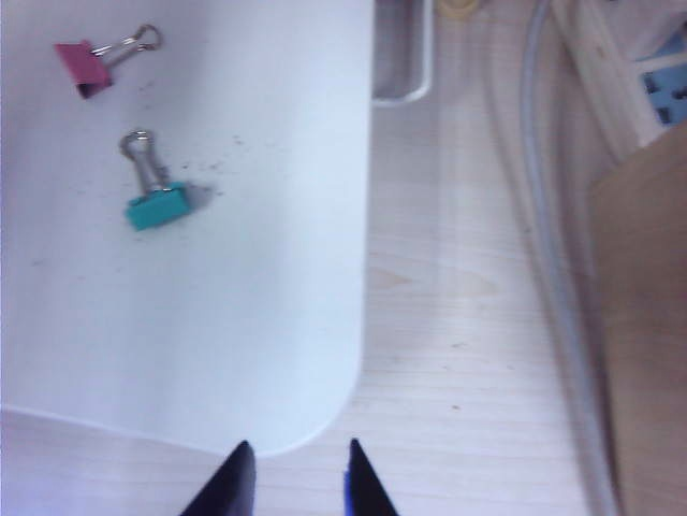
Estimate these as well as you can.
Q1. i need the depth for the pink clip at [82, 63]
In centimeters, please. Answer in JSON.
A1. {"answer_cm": 24}

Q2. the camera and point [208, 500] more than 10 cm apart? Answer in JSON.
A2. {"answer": false}

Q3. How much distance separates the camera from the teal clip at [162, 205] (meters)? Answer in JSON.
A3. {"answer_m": 0.22}

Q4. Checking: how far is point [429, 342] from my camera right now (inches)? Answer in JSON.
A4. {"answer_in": 11}

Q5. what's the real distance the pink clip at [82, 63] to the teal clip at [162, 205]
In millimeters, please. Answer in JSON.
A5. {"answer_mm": 85}

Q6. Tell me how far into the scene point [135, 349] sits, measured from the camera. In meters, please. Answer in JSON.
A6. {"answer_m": 0.22}

